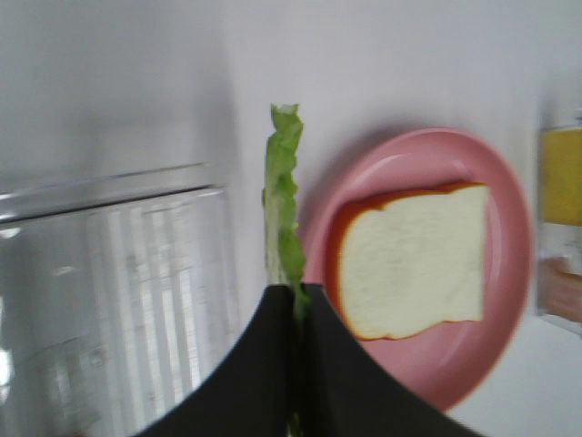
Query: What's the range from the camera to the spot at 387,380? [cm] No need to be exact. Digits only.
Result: 7
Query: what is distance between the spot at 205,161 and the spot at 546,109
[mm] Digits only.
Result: 318
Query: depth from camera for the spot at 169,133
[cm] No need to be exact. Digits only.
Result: 26
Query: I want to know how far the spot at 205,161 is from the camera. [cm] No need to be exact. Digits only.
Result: 27
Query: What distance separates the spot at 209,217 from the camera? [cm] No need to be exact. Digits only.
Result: 27
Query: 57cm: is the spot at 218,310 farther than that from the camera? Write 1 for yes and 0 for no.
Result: 0
